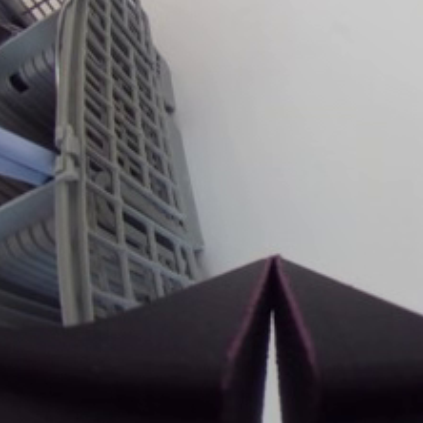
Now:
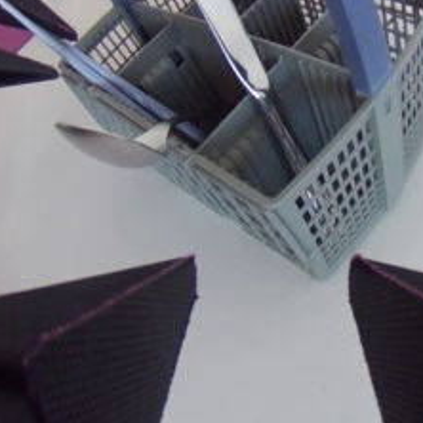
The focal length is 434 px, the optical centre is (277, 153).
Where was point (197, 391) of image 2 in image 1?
out of view
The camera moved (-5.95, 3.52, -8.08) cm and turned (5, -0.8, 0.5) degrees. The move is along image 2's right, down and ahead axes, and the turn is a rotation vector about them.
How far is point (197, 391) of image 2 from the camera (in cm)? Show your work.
Same point in image 1: out of view, so can't triangulate
Depth ≈ 24.5 cm
